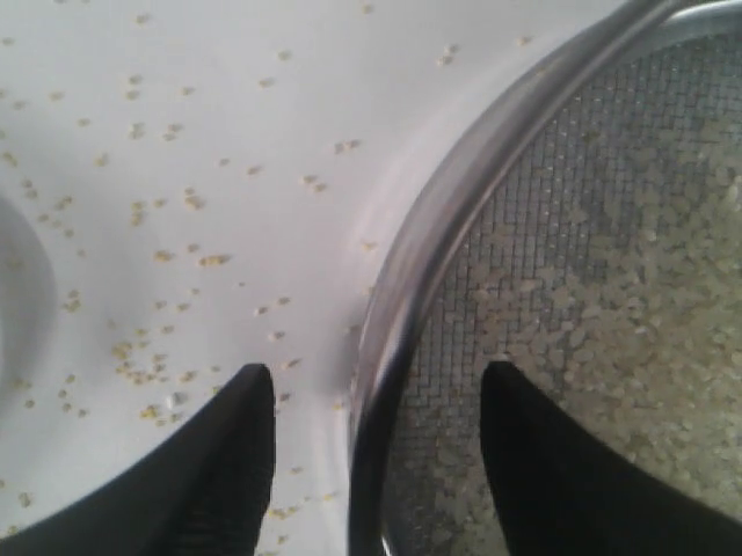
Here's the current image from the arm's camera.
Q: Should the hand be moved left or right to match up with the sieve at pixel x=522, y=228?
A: Right
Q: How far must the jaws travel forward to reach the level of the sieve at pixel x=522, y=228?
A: 28mm
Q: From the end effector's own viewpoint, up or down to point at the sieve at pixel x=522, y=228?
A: Up
